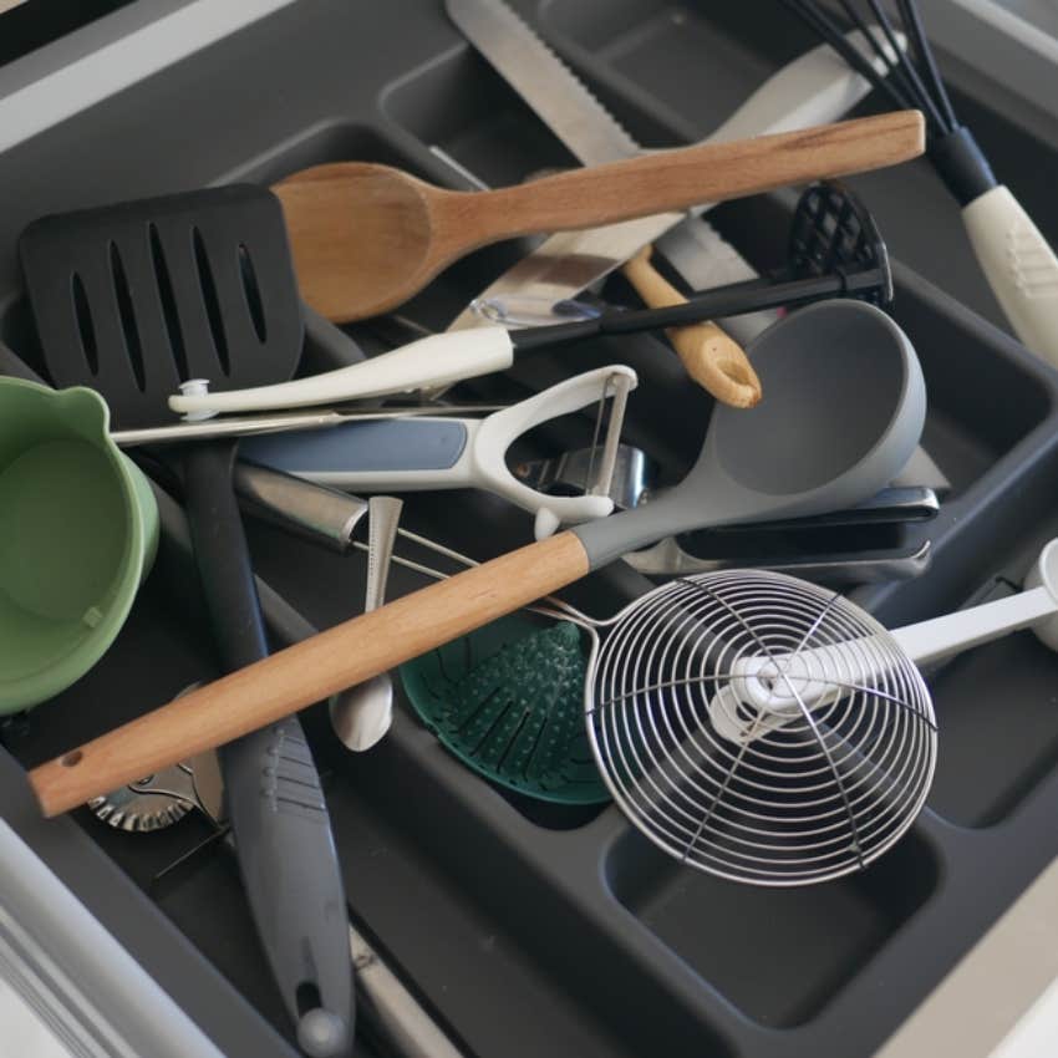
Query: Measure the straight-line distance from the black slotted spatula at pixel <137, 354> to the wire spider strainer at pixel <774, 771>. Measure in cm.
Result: around 27.2 centimeters
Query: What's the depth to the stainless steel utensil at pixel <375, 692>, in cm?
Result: around 67.4 centimeters
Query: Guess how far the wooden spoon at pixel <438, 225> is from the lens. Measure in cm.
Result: around 78.8 centimeters
